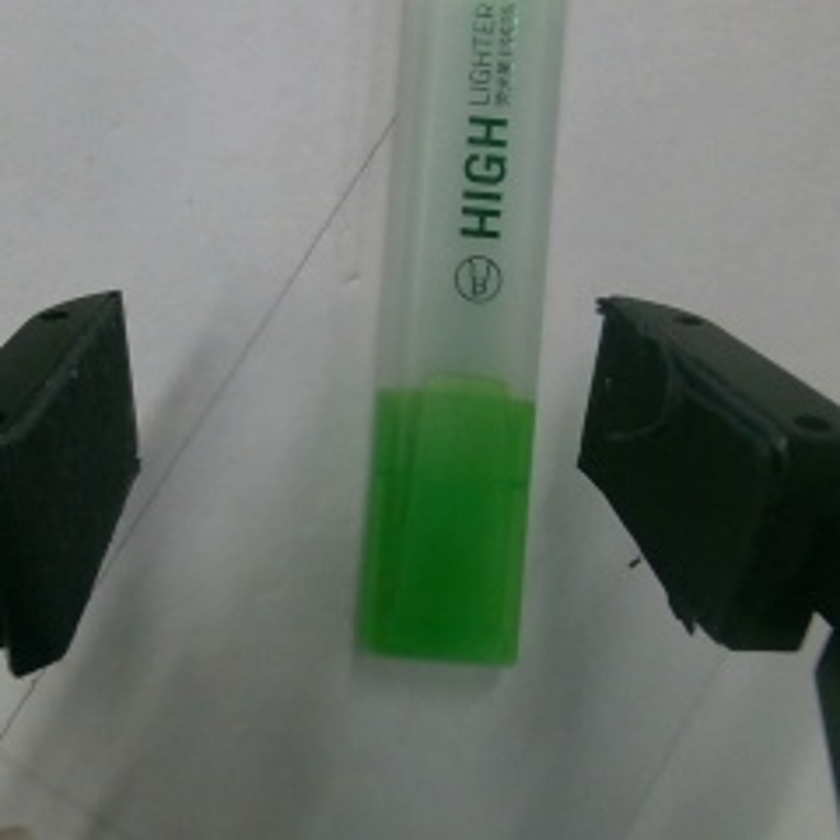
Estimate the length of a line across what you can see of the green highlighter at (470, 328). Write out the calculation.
Physical span ≈ 2.5 cm
Endpoints: (381, 322), (538, 334)
Span in the image = √((538 - 381)² + (334 - 322)²) = 157 px
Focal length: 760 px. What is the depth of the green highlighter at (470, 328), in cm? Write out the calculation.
Depth = focal length · physical span / span in the image = 760 · 2.5 / 157 = 12.1 cm
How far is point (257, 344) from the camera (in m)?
0.126
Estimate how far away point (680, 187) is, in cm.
12.8
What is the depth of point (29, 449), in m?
0.076
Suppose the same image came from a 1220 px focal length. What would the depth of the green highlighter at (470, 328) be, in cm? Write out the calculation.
Depth = focal length · physical span / span in the image = 1220 · 2.5 / 157 = 19.4 cm
